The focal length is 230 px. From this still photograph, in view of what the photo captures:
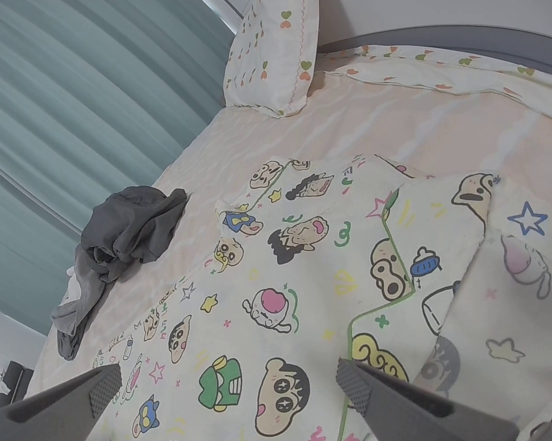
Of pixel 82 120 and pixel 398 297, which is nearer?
pixel 398 297

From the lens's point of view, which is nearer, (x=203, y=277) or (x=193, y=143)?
(x=203, y=277)

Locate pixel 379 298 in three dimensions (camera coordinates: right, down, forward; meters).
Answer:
(0.074, 0.052, 0.152)

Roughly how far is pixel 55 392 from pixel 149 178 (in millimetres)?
1542

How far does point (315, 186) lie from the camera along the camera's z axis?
25.1cm

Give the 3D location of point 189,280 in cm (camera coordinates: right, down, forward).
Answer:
(-11.0, 7.7, 27.6)

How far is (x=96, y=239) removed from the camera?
38.6 centimetres

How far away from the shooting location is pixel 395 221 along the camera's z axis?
6.33 inches

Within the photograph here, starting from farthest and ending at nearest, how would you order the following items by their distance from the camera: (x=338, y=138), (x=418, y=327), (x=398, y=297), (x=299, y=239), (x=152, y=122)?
1. (x=152, y=122)
2. (x=338, y=138)
3. (x=299, y=239)
4. (x=398, y=297)
5. (x=418, y=327)

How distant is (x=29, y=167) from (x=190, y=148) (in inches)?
47.01

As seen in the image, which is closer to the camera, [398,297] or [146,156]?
[398,297]

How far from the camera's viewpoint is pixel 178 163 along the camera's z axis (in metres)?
0.96

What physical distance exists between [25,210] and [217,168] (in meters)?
1.68

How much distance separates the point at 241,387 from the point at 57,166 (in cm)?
172.2

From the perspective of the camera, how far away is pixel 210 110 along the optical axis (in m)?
1.36

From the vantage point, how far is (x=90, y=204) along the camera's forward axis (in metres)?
1.26

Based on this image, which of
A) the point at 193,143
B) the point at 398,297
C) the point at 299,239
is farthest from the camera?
the point at 193,143

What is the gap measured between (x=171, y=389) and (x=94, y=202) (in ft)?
5.23

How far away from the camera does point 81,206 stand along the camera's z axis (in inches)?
48.83

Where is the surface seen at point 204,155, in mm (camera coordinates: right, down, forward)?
(-212, -203, 679)

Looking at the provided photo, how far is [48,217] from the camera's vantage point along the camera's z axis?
3.741 feet

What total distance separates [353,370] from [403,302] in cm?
7.2

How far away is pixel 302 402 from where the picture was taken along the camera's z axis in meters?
0.12
